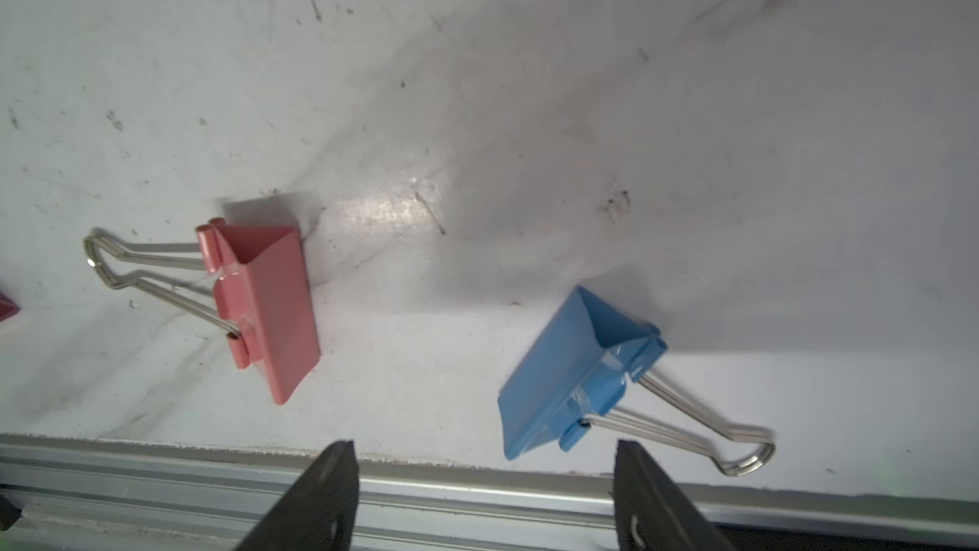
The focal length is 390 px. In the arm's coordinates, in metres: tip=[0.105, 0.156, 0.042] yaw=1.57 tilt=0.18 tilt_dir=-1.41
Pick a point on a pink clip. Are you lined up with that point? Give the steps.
Pink clip: pixel (265, 300)
Spot straight below the gripper: (506, 365)
Gap right in the image ≈ -0.064 m
Gap up in the image ≈ 0.026 m
Image right, in the arm's axes = (cos(yaw), sin(yaw)) = (cos(1.57), sin(1.57)) = (0.001, 1.000)
Image up, in the arm's axes = (-sin(yaw), cos(yaw)) = (-1.000, 0.001)
Move = gap right × image right + gap up × image up = -0.064 × (0.001, 1.000) + 0.026 × (-1.000, 0.001) = (-0.026, -0.064) m
New position = tip + move = (0.105, 0.156) + (-0.026, -0.064) = (0.079, 0.092) m
Distance to move = √((-0.026)² + (-0.064)²) = 0.069 m
Lined up (within 0.02 m)? 0.069 ≥ 0.02, so no
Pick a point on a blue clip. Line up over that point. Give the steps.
Blue clip: pixel (570, 373)
Spot straight below the gripper: (506, 365)
Gap right in the image ≈ 0.018 m
Gap up in the image ≈ 0.014 m, ignoring height (the point only appears below the landing spot because of the viewpoint)
Image right, in the arm's axes = (cos(yaw), sin(yaw)) = (cos(1.57), sin(1.57)) = (0.001, 1.000)
Image up, in the arm's axes = (-sin(yaw), cos(yaw)) = (-1.000, 0.001)
Move = gap right × image right + gap up × image up = 0.018 × (0.001, 1.000) + 0.014 × (-1.000, 0.001) = (-0.014, 0.018) m
New position = tip + move = (0.105, 0.156) + (-0.014, 0.018) = (0.091, 0.174) m
Distance to move = √((-0.014)² + 0.018²) = 0.023 m
Lined up to begin with (within 0.02 m)? 0.023 ≥ 0.02, so no
